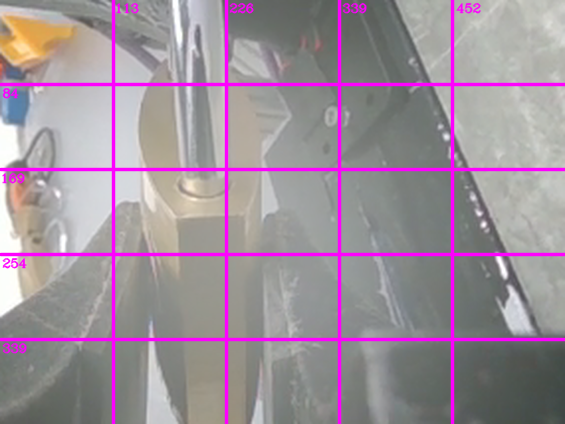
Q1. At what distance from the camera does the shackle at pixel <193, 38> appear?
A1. 102mm

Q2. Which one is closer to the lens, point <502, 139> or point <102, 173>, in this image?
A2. point <502, 139>

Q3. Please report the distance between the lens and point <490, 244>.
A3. 349mm

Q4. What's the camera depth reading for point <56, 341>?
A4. 87mm

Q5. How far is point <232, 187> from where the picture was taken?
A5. 111mm

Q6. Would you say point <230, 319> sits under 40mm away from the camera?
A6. no

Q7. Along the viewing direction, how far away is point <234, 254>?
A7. 113mm

